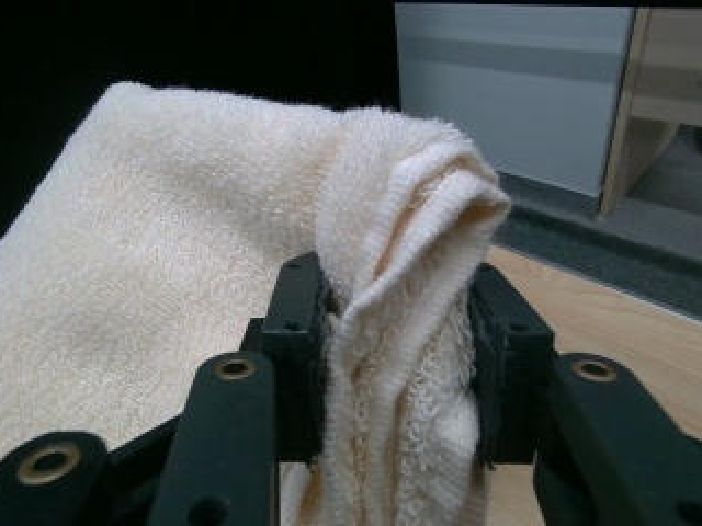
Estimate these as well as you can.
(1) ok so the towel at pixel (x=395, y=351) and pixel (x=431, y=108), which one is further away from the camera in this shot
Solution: pixel (x=431, y=108)
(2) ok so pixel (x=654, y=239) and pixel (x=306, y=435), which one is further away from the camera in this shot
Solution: pixel (x=654, y=239)
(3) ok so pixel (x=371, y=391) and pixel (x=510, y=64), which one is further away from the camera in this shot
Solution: pixel (x=510, y=64)
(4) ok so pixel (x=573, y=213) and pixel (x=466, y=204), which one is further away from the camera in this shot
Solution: pixel (x=573, y=213)
